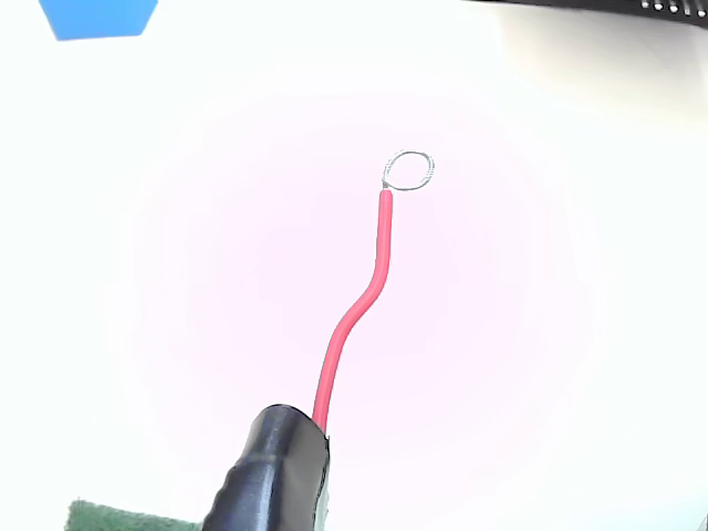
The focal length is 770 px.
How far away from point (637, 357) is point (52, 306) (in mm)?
214

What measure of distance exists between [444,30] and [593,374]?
158mm

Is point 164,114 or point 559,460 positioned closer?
point 559,460

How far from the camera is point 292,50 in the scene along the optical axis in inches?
12.24

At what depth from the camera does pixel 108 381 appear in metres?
0.25

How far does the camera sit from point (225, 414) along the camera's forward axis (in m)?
0.24

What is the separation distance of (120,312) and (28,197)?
0.08 m

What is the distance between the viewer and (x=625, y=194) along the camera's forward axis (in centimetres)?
26.8

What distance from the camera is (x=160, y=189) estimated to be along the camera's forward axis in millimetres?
286

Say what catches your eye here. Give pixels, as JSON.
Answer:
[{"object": "red wire", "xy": [355, 316]}]

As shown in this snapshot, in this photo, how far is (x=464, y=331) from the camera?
0.823 feet

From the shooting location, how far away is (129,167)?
292 millimetres

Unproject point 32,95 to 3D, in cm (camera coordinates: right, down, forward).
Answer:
(-16.2, -8.2, 31.8)

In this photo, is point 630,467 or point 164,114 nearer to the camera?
point 630,467

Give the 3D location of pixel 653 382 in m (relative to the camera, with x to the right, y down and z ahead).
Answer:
(0.093, 0.038, 0.236)

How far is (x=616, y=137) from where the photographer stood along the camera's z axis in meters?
0.28

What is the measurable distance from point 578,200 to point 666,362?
0.223ft
